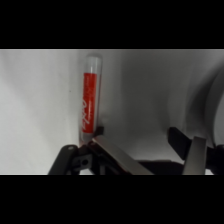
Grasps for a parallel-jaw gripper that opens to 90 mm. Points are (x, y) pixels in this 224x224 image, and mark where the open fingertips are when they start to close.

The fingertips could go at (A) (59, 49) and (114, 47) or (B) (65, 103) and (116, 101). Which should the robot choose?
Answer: B

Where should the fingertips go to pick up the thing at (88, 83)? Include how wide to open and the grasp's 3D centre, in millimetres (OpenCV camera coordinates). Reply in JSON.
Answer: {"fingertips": [[74, 98], [109, 100]], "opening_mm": 40, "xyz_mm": [-23, -16, 138]}

